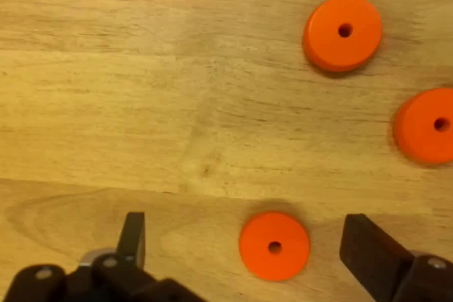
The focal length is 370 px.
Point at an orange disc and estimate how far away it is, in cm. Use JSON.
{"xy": [274, 265], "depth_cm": 19.5}
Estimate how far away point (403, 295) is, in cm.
9.2
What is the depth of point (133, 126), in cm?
21.1
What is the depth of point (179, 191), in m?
0.210
